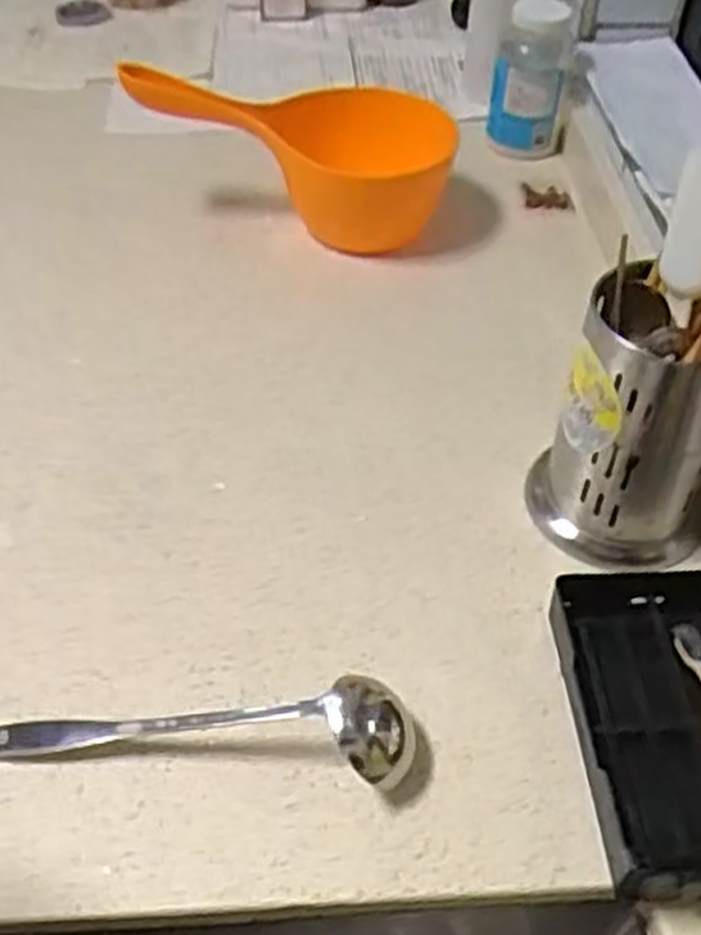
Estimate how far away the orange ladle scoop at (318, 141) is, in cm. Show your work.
Endpoints: (124, 92), (458, 126)
True size: about 28.7 cm
Size in the image = sqrt((458 - 124)^2 + (126 - 92)^2) = 336 px
Focal length: about 990 px
Distance from the camera = focal length * true size / size in the image = 990 * 28.7 / 336 = 84.6 cm
